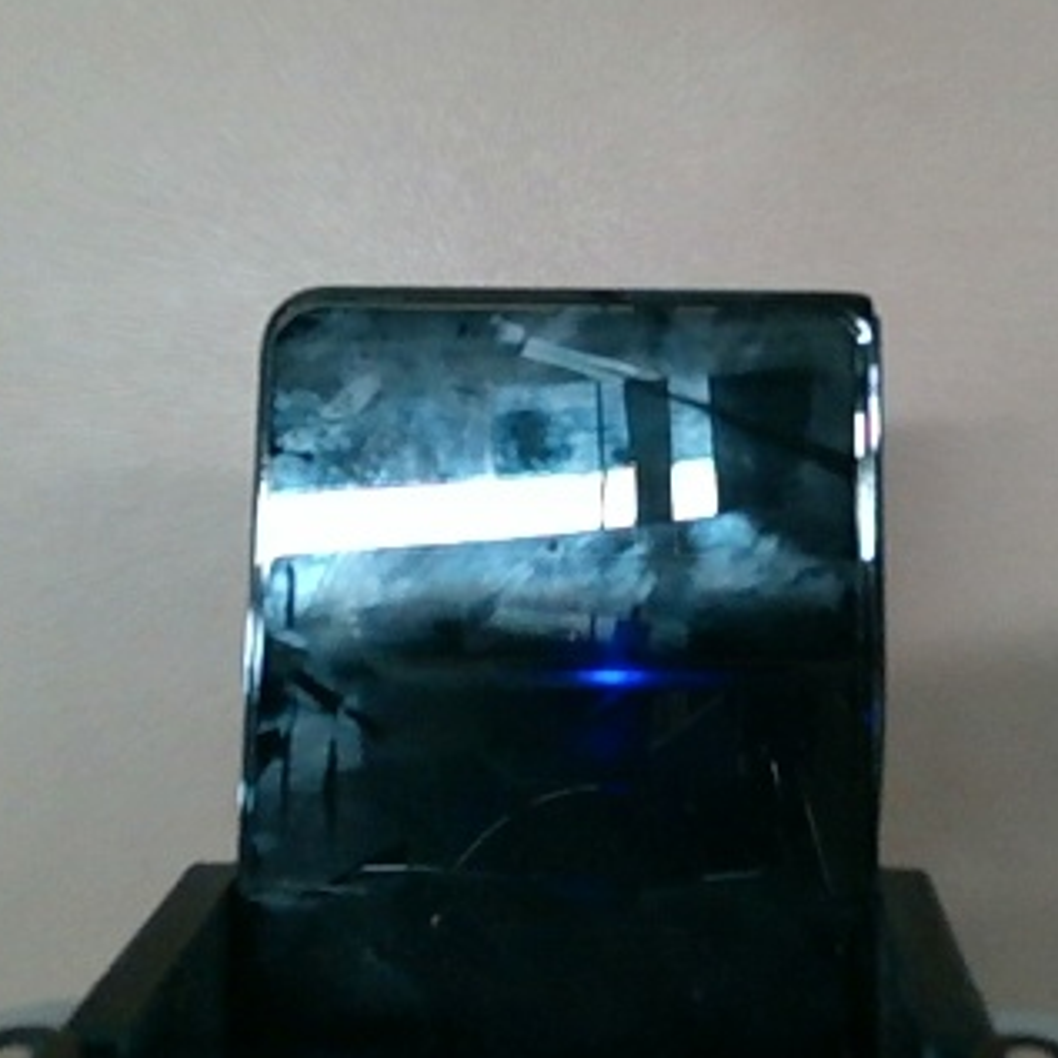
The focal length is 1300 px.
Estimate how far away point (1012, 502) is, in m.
0.236
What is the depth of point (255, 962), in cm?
14.6
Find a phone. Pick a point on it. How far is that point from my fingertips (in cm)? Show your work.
Where the fingertips would meet: pixel (567, 922), depth ≈ 16.4 cm
Phone: pixel (559, 806), depth ≈ 14.9 cm
Ahead = object depth - fingertip depth = 14.9 - 16.4 = -1.5 cm
Right of the fingertips ≈ 0.0 cm
Down from the fingertips ≈ -1.9 cm
Straight-line distance = sqrt(ahead^2 + right^2 + down^2) = sqrt((-1.5)^2 + 0.0^2 + (-1.9)^2) = 2.4 cm
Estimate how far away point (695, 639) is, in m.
0.151
